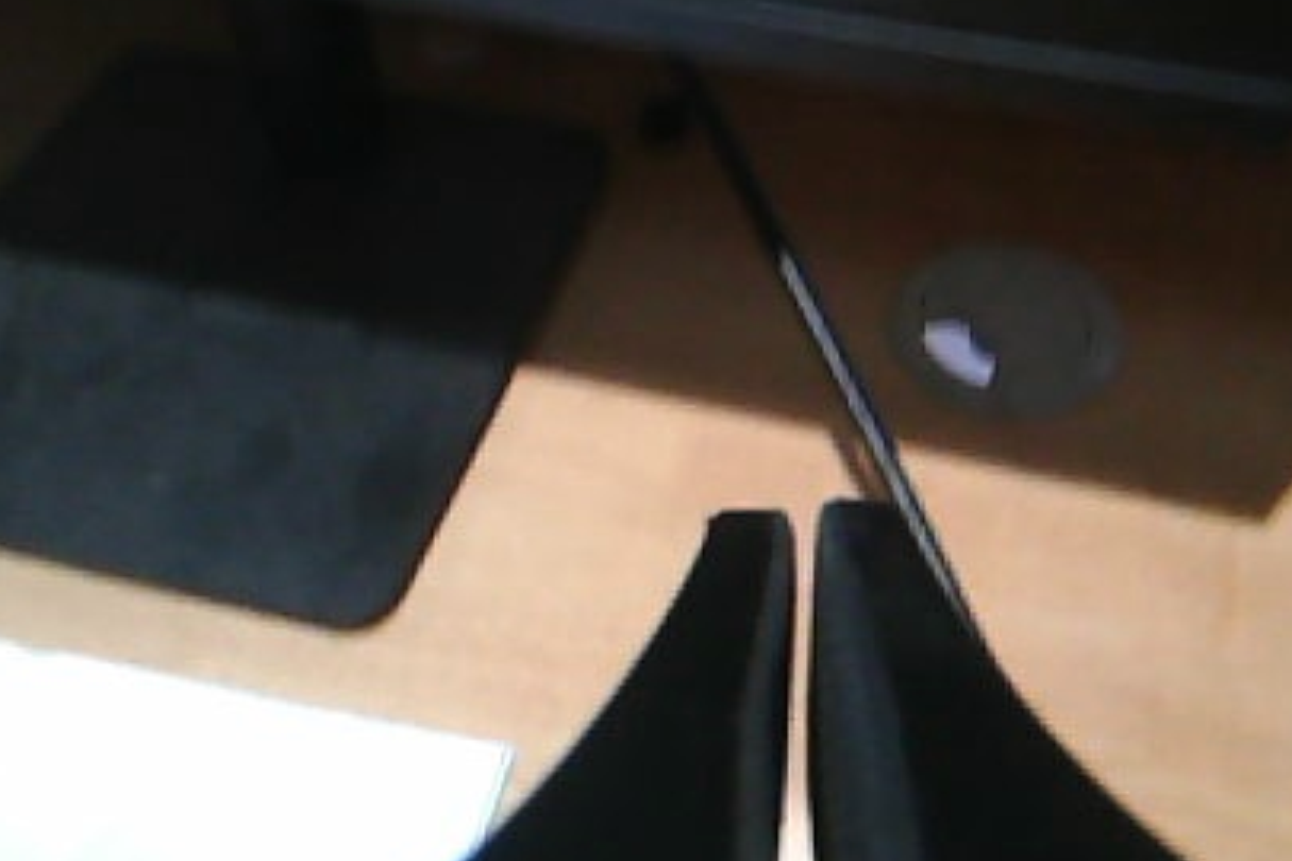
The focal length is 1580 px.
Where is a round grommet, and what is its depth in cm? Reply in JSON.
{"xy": [1003, 326], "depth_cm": 46.6}
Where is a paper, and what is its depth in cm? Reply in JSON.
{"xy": [62, 824], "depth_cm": 35.0}
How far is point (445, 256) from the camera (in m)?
0.474
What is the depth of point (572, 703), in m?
0.371
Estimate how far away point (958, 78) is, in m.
0.303
